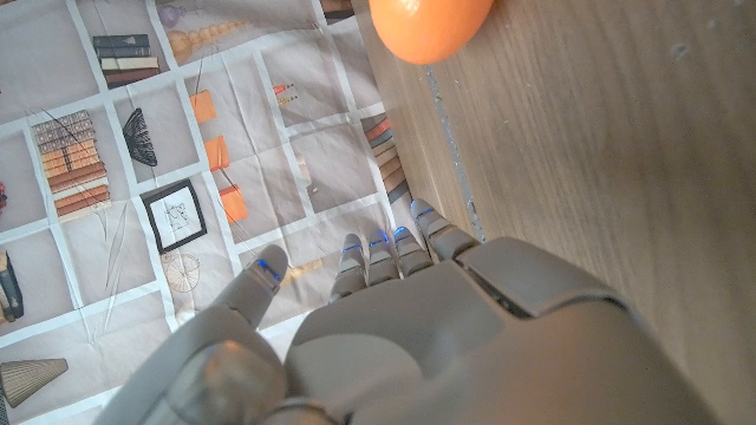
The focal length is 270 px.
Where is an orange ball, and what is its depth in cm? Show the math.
Location: (427, 28)
Edge pixels: (377, 31), (476, 31)
Apparent size = 476 - 377 = 99 px
Real size ~ 5.6 cm
Distance from the camera = focal length * real size / apparent size = 270 * 5.6 / 99 = 15.3 cm
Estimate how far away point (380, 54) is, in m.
0.436
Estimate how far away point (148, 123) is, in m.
0.508
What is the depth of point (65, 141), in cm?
50.0
